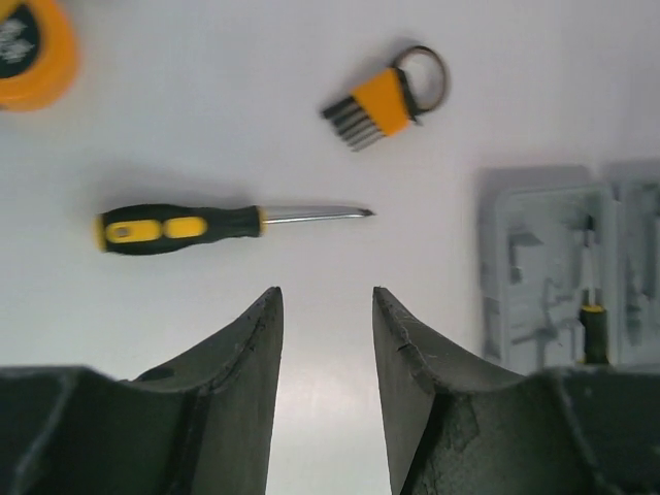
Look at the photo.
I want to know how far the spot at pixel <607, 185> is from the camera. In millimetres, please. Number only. 313
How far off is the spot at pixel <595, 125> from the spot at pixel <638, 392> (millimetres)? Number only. 376
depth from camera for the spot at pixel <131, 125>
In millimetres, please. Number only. 208
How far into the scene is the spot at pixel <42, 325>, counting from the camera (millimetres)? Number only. 200
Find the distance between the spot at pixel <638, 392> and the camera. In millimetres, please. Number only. 33
